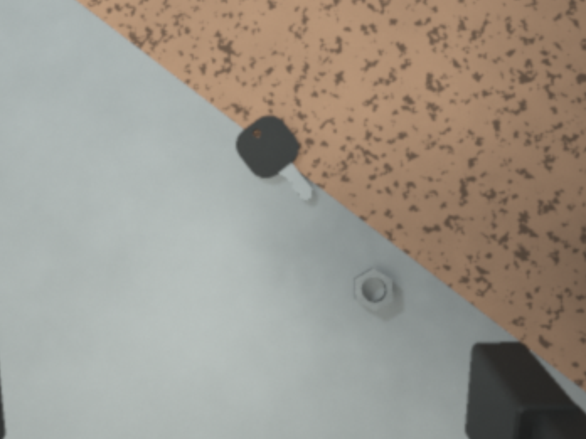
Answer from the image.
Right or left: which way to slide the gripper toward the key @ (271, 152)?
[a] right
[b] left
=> a
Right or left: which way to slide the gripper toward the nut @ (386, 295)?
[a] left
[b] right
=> b
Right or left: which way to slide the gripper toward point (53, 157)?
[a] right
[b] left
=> b
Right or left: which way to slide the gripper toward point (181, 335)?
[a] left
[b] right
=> a
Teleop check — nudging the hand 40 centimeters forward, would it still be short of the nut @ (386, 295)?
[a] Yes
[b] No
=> b
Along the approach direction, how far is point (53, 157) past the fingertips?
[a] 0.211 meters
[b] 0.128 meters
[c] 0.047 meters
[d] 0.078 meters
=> a
